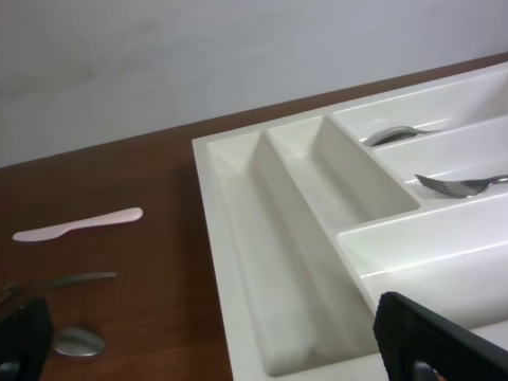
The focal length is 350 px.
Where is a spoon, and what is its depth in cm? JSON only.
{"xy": [79, 343], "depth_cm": 28.0}
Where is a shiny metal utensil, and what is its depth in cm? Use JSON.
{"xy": [449, 188], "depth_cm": 33.9}
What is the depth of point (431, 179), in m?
0.35
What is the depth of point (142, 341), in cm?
27.9
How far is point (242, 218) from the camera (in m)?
0.38
